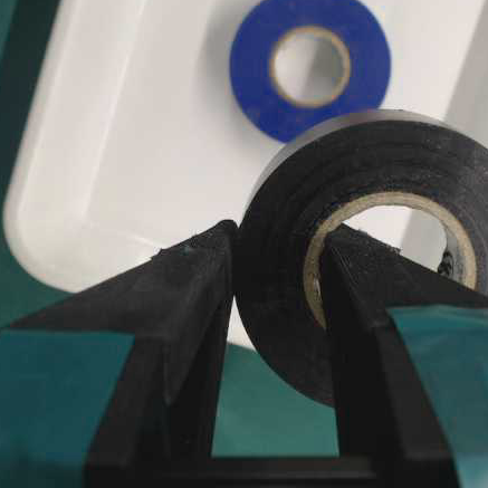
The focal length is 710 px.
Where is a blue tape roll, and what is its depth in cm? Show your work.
Position in the image: (328, 8)
Edges: (232, 86), (380, 28)
Span in pixels = sqrt((380 - 232)**2 + (86 - 28)**2) = 159 px
Real span ~ 7.3 cm
Depth = focal length * real span / span in pixels = 710 * 7.3 / 159 = 32.6 cm
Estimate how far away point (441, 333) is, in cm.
9.4
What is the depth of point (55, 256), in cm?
33.5
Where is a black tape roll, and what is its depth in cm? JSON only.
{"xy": [356, 163], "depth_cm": 14.2}
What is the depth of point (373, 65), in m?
0.328
